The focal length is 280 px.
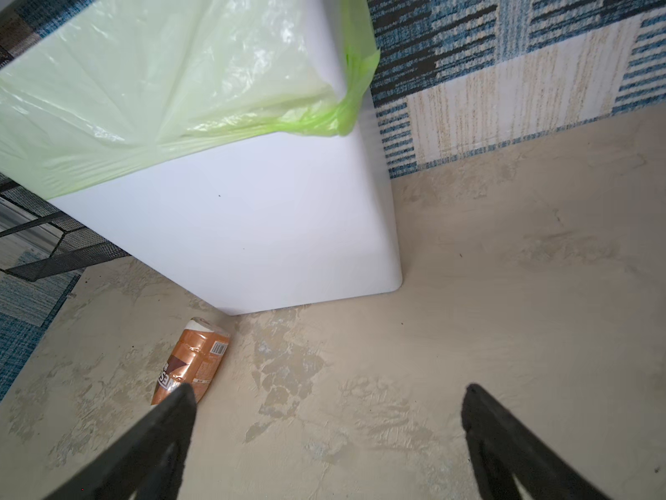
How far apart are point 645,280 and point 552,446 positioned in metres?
0.169

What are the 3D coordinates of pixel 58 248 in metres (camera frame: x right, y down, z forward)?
(-0.599, -0.002, 0.606)

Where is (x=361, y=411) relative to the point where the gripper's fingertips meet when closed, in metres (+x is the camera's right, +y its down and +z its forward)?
(0.031, 0.103, 0.193)

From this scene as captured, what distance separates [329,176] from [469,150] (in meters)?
0.329

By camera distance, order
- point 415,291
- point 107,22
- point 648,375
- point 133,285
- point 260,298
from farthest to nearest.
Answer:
point 133,285 → point 260,298 → point 415,291 → point 648,375 → point 107,22

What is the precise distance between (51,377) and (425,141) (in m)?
0.748

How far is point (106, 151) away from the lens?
0.632ft

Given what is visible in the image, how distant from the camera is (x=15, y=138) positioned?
18.7 cm

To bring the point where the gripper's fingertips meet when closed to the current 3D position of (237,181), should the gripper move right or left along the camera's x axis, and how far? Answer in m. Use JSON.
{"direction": "left", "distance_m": 0.070}

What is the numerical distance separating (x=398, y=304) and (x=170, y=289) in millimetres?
416

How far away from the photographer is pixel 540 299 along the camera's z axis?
28.4cm

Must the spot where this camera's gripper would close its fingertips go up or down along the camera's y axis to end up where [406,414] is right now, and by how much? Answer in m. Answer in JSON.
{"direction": "down", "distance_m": 0.098}

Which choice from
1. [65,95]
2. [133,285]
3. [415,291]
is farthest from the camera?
[133,285]

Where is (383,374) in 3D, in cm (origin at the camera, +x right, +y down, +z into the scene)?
(5.3, 12.3, 30.0)

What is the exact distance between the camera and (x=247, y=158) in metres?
0.196

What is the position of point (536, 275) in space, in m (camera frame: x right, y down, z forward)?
(0.213, 0.025, 0.298)

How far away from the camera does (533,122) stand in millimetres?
399

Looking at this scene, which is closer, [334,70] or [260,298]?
[334,70]

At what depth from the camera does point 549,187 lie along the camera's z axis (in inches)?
13.68

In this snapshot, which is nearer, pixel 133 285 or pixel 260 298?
pixel 260 298

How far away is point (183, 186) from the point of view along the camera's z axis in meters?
0.218

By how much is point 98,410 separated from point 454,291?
52.6 cm

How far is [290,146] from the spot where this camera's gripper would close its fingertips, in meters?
0.149

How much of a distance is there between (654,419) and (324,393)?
0.882ft

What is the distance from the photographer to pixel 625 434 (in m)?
0.215

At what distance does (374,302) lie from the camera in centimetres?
34.8

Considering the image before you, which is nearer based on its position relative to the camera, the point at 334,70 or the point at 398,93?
the point at 334,70
